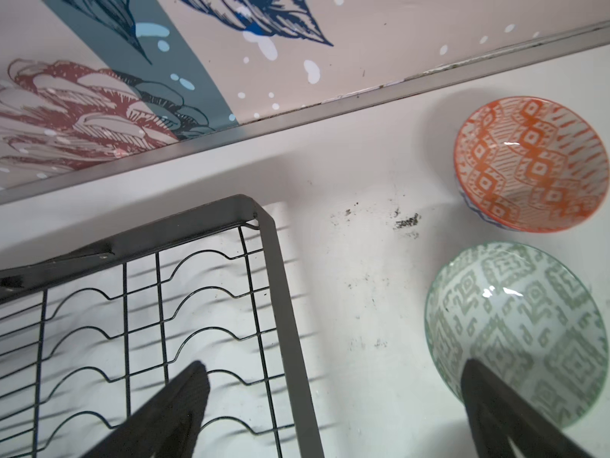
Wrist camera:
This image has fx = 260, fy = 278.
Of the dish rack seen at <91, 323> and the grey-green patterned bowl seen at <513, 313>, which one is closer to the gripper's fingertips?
grey-green patterned bowl
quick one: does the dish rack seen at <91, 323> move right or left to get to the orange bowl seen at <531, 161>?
right
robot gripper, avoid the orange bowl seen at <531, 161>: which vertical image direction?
down
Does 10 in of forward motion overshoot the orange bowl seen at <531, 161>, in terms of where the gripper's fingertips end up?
Yep
